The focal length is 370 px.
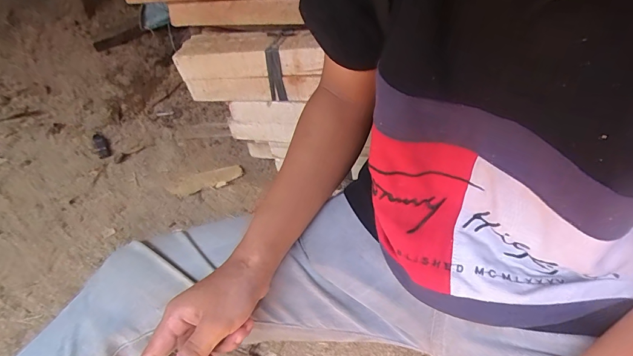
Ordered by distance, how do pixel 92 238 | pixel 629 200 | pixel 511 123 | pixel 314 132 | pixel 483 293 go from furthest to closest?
1. pixel 92 238
2. pixel 314 132
3. pixel 483 293
4. pixel 511 123
5. pixel 629 200

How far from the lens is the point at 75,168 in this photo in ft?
2.742

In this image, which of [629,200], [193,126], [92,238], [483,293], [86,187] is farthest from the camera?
[193,126]

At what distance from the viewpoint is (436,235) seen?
0.306 metres

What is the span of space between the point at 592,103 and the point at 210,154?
74.2 cm

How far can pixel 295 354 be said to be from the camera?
0.536 m

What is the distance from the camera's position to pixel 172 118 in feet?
3.151

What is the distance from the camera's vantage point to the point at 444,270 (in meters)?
0.296

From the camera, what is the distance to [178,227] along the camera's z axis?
710 millimetres

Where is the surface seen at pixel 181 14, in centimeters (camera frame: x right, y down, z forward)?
(-21.1, -25.9, 62.3)

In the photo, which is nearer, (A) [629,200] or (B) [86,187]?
(A) [629,200]

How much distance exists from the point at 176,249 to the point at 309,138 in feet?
0.645

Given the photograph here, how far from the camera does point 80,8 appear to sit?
1.285 metres

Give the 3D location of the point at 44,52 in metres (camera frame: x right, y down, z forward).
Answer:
(-0.836, -0.385, 1.238)

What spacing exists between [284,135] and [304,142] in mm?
232

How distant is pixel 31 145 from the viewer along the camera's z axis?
35.53 inches

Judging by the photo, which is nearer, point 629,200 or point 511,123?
point 629,200

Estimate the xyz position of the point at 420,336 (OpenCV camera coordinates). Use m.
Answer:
(0.100, 0.151, 0.345)

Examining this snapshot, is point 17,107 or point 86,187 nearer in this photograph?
point 86,187

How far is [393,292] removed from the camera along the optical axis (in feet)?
1.160

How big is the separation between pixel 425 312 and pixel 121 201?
0.643 meters

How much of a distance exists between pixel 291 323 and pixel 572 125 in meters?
0.321

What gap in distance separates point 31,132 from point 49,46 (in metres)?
0.462
